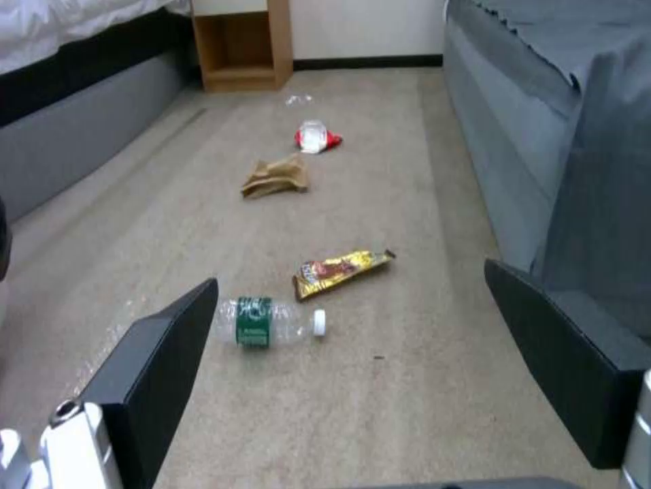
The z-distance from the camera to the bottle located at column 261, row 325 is 53cm.
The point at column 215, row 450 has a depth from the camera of 45cm.
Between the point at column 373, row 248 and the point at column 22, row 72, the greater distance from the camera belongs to the point at column 22, row 72.
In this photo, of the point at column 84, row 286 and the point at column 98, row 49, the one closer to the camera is the point at column 84, row 286.
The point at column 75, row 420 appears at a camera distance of 7cm.
